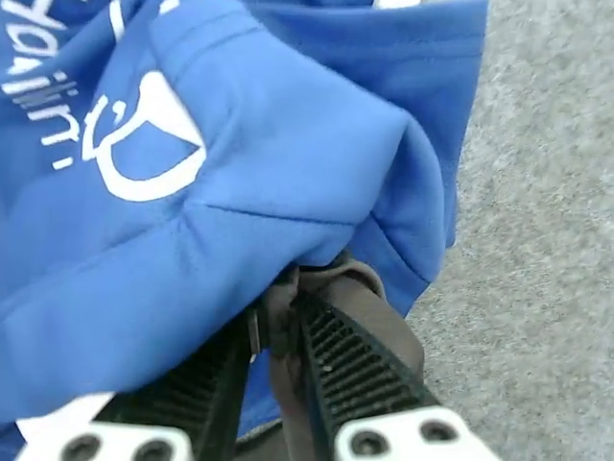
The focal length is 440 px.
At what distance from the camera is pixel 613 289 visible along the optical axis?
0.19 meters

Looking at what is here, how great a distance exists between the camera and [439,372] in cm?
19.3

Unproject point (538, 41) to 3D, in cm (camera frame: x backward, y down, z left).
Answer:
(-16.8, -7.1, -9.3)

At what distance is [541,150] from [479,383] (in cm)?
10.4

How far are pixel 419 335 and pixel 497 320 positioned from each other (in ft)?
0.11

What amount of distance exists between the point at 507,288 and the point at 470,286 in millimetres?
16

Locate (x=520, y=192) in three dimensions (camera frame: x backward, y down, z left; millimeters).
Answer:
(-179, -14, -91)

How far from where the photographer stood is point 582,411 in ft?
0.67

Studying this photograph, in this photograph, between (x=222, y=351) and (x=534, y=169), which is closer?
(x=222, y=351)

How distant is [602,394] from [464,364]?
7.0 cm

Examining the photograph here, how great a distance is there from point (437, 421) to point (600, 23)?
0.17m

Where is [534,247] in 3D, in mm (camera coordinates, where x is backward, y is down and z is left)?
(-184, 9, -100)

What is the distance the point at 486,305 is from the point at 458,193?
5.1 cm

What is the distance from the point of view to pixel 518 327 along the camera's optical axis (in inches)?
7.52

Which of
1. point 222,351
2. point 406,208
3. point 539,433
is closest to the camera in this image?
point 222,351

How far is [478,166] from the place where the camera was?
0.18m

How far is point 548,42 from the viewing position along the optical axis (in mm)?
168

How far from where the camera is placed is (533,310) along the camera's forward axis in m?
0.19

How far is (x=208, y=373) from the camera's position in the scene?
93 millimetres

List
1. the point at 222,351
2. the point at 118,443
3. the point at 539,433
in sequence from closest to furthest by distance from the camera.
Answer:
the point at 118,443 → the point at 222,351 → the point at 539,433

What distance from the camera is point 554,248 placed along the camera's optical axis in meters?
0.18

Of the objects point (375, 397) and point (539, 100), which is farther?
point (539, 100)

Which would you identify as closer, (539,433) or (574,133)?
(574,133)
